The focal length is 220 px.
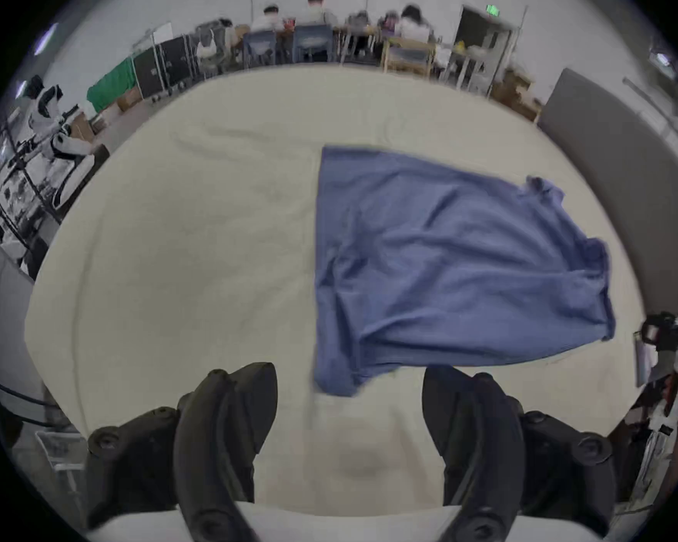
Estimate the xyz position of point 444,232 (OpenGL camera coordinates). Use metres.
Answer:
(0.137, 0.050, -0.261)

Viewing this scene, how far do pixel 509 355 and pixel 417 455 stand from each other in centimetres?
15.1

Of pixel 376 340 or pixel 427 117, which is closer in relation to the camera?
pixel 376 340

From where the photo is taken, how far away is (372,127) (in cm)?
40.0

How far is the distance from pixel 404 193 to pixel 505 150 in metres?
0.470

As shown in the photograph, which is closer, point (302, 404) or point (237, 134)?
point (302, 404)

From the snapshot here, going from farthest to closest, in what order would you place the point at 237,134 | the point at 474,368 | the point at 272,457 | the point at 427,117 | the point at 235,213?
the point at 427,117, the point at 237,134, the point at 235,213, the point at 474,368, the point at 272,457

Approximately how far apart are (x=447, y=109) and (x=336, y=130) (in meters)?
0.468

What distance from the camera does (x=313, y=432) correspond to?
157mm

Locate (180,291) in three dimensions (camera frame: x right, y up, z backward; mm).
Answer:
(-185, -24, -213)

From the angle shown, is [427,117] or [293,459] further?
[427,117]

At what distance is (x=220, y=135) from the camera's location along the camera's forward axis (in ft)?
1.259

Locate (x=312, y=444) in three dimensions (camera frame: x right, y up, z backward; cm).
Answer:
(-2.5, -15.2, -15.1)

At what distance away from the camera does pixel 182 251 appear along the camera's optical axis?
0.238 metres

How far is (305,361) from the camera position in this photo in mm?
189

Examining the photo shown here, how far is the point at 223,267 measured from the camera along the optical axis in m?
0.231

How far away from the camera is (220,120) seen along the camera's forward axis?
42.9 cm

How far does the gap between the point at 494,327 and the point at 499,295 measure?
1.81 inches

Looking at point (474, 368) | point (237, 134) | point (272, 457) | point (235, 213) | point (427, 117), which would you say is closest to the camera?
point (272, 457)

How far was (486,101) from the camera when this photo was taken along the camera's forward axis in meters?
0.778

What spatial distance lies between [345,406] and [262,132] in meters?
0.483

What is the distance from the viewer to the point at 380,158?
33.4cm

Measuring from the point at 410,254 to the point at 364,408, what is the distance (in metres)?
0.172
